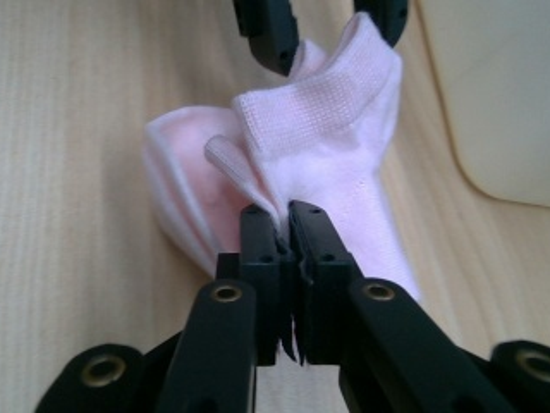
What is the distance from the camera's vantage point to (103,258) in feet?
0.38

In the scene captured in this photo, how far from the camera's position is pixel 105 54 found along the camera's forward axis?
0.14 m

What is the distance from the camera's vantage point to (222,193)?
9.5cm

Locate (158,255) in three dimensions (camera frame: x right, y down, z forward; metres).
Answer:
(-0.039, 0.016, 0.122)

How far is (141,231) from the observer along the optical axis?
0.402ft

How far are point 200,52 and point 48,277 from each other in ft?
0.35

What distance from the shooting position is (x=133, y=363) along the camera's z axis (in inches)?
2.15

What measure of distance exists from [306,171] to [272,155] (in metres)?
0.01

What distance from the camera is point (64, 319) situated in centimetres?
10.4

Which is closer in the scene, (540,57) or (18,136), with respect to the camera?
(18,136)

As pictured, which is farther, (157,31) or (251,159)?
(157,31)

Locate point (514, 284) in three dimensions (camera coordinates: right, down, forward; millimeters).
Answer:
(120, 39, 195)

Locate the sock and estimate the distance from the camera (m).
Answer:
(323, 147), 0.098 m

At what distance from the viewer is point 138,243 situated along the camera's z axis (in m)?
0.12

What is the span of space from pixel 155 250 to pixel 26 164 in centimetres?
4.9

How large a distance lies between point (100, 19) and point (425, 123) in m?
0.17

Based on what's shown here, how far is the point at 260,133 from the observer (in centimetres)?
9.1

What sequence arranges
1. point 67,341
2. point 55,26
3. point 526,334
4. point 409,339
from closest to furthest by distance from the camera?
point 409,339
point 67,341
point 55,26
point 526,334
